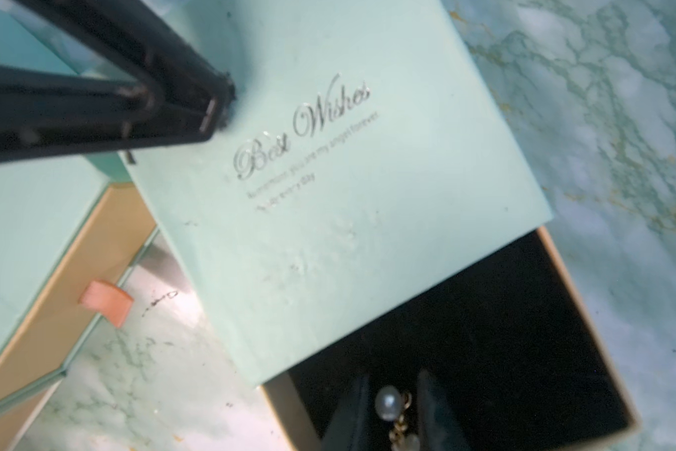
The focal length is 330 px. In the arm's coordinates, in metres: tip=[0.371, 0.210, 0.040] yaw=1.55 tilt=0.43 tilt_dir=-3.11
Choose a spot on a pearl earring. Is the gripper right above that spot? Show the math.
Pearl earring: pixel (388, 399)
Where the gripper would land: (385, 393)
Offset right in the picture ≈ 0.001 m
Offset up in the picture ≈ -0.001 m
Picture right, in the arm's axes = (cos(yaw), sin(yaw)) = (cos(1.55), sin(1.55)) = (0.021, 1.000)
Picture up, in the arm's axes = (-sin(yaw), cos(yaw)) = (-1.000, 0.021)
Move = offset right × picture right + offset up × picture up = 0.001 × (0.021, 1.000) + (-0.001) × (-1.000, 0.021) = (0.001, 0.001) m
Target = tip + move = (0.371, 0.210) + (0.001, 0.001) = (0.372, 0.211) m
Length of the move = √(0.001² + 0.001²) = 0.001 m
Lined up (within 0.02 m)? 0.001 < 0.02, so yes
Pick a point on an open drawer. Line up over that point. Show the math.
Open drawer: pixel (532, 350)
Where the gripper would land: (385, 393)
Offset right in the picture ≈ 0.040 m
Offset up in the picture ≈ 0.015 m
Picture right, in the arm's axes = (cos(yaw), sin(yaw)) = (cos(1.55), sin(1.55)) = (0.021, 1.000)
Picture up, in the arm's axes = (-sin(yaw), cos(yaw)) = (-1.000, 0.021)
Move = offset right × picture right + offset up × picture up = 0.040 × (0.021, 1.000) + 0.015 × (-1.000, 0.021) = (-0.014, 0.040) m
Target = tip + move = (0.371, 0.210) + (-0.014, 0.040) = (0.357, 0.250) m
Length of the move = √((-0.014)² + 0.040²) = 0.042 m
Already lined up (within 0.02 m)? 0.042 ≥ 0.02, so no
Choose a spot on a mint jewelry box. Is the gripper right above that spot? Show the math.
Mint jewelry box: pixel (326, 200)
Where the gripper would land: (385, 393)
Offset right in the picture ≈ -0.015 m
Offset up in the picture ≈ 0.052 m
Picture right, in the arm's axes = (cos(yaw), sin(yaw)) = (cos(1.55), sin(1.55)) = (0.021, 1.000)
Picture up, in the arm's axes = (-sin(yaw), cos(yaw)) = (-1.000, 0.021)
Move = offset right × picture right + offset up × picture up = -0.015 × (0.021, 1.000) + 0.052 × (-1.000, 0.021) = (-0.052, -0.014) m
Target = tip + move = (0.371, 0.210) + (-0.052, -0.014) = (0.319, 0.196) m
Length of the move = √((-0.052)² + (-0.014)²) = 0.054 m
Lined up (within 0.02 m)? 0.054 ≥ 0.02, so no
